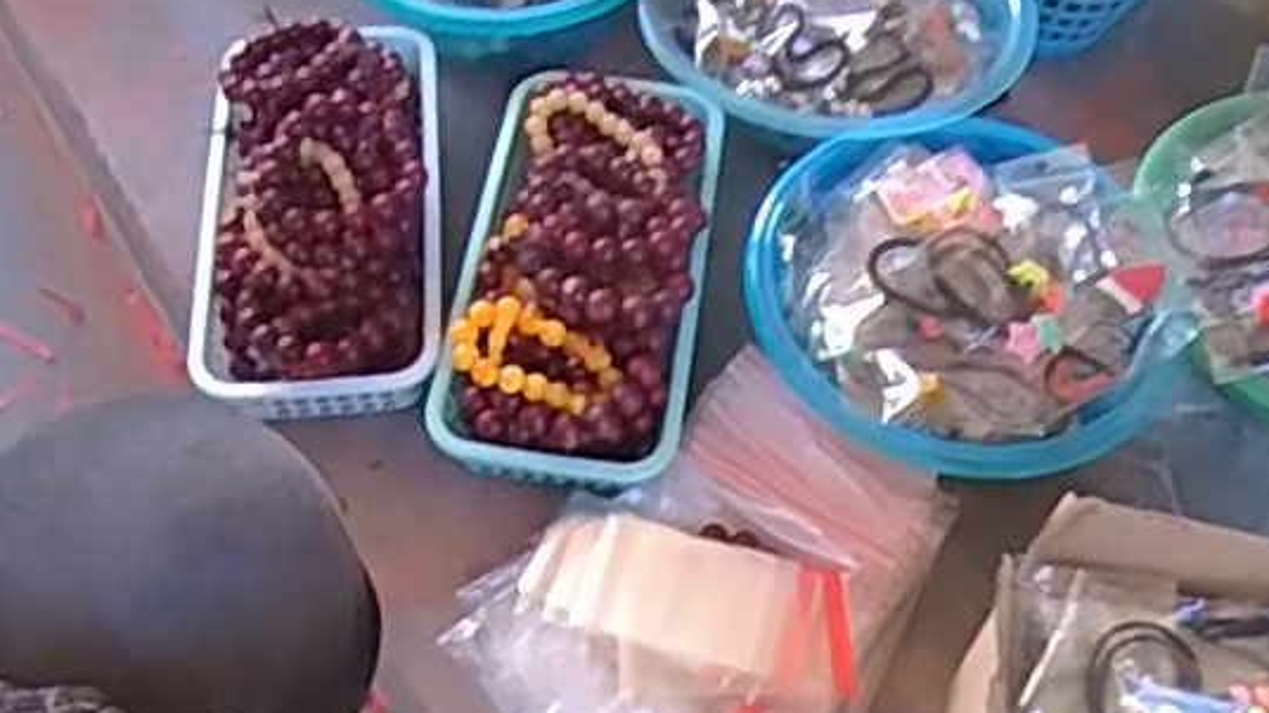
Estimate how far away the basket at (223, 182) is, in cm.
74.9
